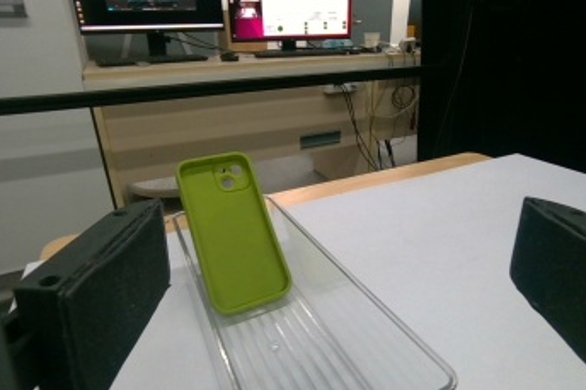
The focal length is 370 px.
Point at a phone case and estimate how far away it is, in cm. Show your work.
Location: (244, 269)
Opposite edges: (206, 157), (256, 306)
Size in the image = sqrt((256 - 206)^2 + (306 - 157)^2) = 157 px
Real size ≈ 15.2 cm
Depth = focal length * real size / size in the image = 370 * 15.2 / 157 = 35.8 cm
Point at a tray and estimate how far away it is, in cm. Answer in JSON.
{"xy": [321, 343], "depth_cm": 28.9}
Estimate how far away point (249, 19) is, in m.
1.764
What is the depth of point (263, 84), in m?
1.194
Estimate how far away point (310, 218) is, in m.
0.485
